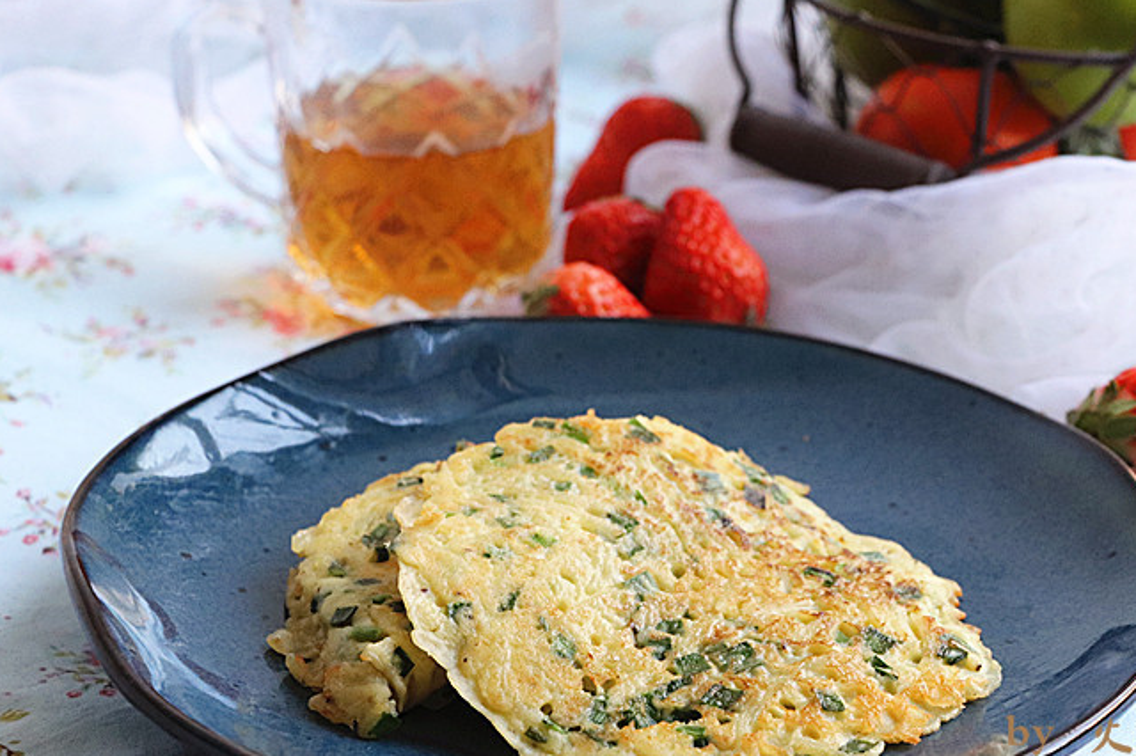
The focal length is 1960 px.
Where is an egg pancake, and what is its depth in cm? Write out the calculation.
Location: (354, 614)
Edge pixels: (354, 497), (361, 735)
Span in the image = sqrt((361 - 354)**2 + (735 - 497)**2) = 238 px
Actual span ~ 4.8 cm
Distance = focal length * actual span / span in the image = 1960 * 4.8 / 238 = 39.5 cm
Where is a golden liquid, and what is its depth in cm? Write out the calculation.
Location: (416, 187)
Edge pixels: (291, 194), (551, 180)
Span in the image = sqrt((551 - 291)**2 + (194 - 180)**2) = 260 px
Actual span ~ 7.1 cm
Distance = focal length * actual span / span in the image = 1960 * 7.1 / 260 = 53.5 cm
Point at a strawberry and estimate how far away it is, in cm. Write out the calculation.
Location: (627, 142)
Edge pixels: (565, 197), (678, 103)
Span in the image = sqrt((678 - 565)**2 + (197 - 103)**2) = 147 px
Actual span ~ 4.7 cm
Distance = focal length * actual span / span in the image = 1960 * 4.7 / 147 = 62.7 cm
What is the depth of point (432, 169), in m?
0.527
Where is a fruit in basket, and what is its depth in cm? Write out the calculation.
Location: (954, 114)
Edge pixels: (865, 107), (1051, 125)
Span in the image = sqrt((1051 - 865)**2 + (125 - 107)**2) = 187 px
Actual span ~ 5.4 cm
Distance = focal length * actual span / span in the image = 1960 * 5.4 / 187 = 56.6 cm
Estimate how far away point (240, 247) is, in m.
0.605
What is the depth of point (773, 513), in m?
0.425
